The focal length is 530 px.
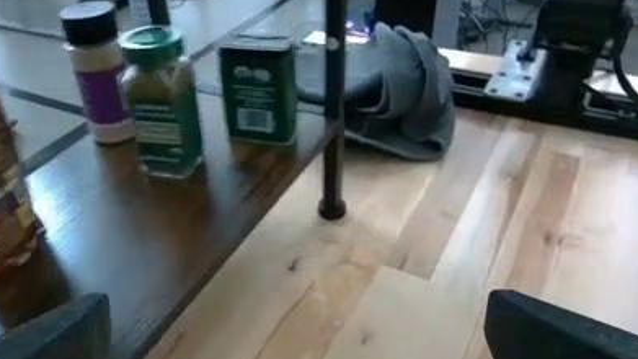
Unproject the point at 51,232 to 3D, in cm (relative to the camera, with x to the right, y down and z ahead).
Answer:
(-19.0, 3.7, 35.1)

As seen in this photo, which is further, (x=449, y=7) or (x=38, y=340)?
(x=449, y=7)

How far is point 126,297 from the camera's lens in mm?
304

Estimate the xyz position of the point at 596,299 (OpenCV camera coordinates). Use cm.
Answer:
(22.9, 10.2, 46.9)

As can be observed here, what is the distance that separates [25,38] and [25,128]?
1277 mm

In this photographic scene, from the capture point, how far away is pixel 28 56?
120.70 inches

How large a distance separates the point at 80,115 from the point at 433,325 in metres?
2.387

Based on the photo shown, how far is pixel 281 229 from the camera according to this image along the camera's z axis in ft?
1.757

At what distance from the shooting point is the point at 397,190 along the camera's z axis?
594 mm

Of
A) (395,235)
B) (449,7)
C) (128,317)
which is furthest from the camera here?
(449,7)

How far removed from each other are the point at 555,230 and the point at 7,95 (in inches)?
112.33

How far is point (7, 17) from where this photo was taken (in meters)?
3.570

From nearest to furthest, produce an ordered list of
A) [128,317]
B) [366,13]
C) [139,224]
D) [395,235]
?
1. [128,317]
2. [139,224]
3. [395,235]
4. [366,13]

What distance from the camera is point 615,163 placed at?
2.098ft

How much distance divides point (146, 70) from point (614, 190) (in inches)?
19.43

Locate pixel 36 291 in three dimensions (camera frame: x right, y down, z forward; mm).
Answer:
(-176, 69, 305)

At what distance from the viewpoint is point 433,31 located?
2.418m

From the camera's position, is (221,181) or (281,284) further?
(281,284)

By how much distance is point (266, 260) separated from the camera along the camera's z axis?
1.637 ft

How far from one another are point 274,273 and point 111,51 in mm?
239

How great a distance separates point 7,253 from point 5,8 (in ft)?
13.497

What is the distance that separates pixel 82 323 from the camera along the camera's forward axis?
3.43 inches

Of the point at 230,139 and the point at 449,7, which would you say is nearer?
the point at 230,139
